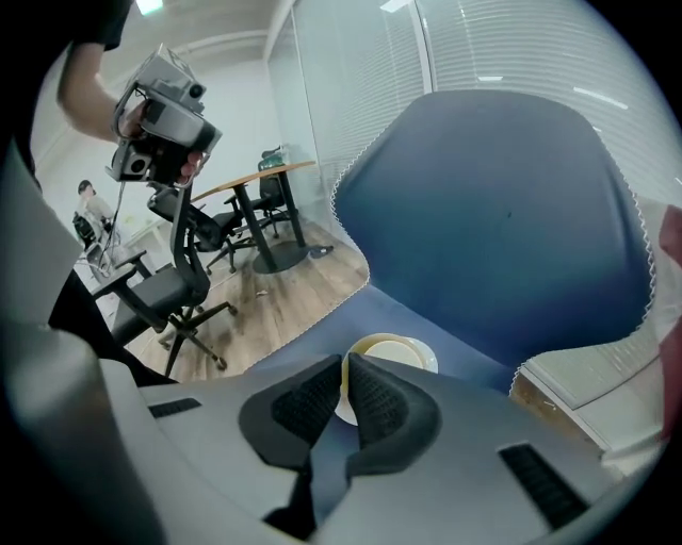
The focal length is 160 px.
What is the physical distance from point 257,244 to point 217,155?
5.868 feet

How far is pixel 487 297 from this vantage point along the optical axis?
0.627ft

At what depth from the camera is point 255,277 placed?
1333 mm

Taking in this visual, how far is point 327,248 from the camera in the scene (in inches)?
59.36

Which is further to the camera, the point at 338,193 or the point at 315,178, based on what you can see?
the point at 315,178

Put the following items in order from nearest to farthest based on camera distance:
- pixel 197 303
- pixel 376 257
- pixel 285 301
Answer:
pixel 376 257, pixel 197 303, pixel 285 301

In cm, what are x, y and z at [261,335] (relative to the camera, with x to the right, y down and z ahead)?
(-48.7, 36.2, 87.1)

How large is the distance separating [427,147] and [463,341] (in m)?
0.33

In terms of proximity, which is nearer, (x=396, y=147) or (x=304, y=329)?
(x=396, y=147)

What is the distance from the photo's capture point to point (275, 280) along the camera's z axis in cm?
126.3

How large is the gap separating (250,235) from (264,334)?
5.151 ft

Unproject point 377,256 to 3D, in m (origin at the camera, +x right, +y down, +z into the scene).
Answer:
(0.070, -0.039, 0.329)

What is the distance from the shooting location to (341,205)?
29.0 cm

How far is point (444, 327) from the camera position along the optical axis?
0.28 metres

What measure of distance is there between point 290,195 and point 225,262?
1.10 metres

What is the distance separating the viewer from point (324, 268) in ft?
4.28

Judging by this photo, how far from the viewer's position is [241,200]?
985 mm

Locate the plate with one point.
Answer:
[393,350]
